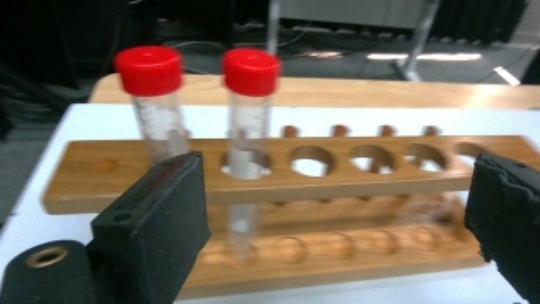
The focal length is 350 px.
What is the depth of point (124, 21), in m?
1.19
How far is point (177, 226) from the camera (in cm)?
7.9
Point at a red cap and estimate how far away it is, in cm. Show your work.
Location: (146, 64)
Endpoints: (118, 71), (181, 71)
Size in the image = 181 - 118 = 63 px
Actual size: about 2.0 cm
Distance from the camera = focal length * actual size / size in the image = 350 * 2.0 / 63 = 11.1 cm
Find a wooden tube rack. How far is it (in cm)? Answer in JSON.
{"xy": [362, 222], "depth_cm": 23.0}
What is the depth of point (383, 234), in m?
0.23
